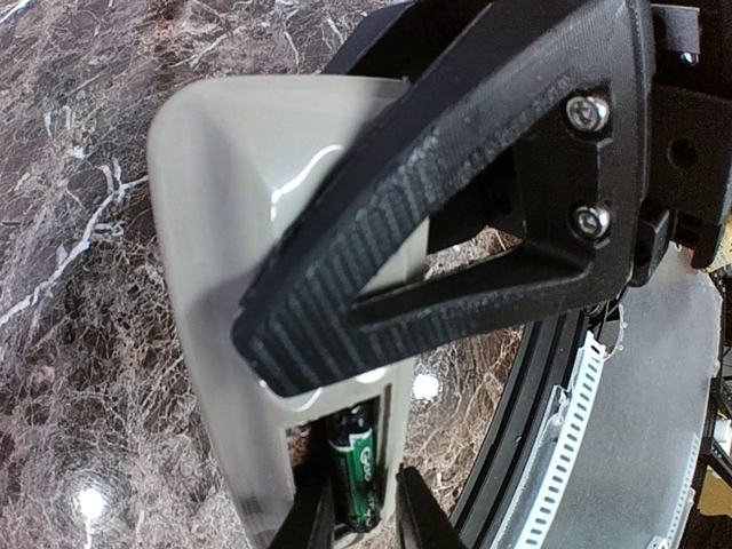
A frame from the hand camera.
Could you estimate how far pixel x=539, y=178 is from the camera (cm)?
7 centimetres.
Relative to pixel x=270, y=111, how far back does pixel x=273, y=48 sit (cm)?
Looks like 25 centimetres.
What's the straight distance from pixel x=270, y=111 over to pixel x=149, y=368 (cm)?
Close to 22 centimetres.
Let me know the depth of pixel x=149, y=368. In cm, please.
Pixel x=149, y=368 sits about 21 centimetres away.
